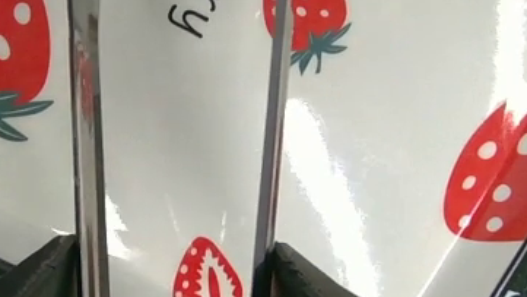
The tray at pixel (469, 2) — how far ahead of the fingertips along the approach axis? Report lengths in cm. around 11.5 centimetres
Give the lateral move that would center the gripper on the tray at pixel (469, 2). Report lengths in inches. right: 4.5 inches
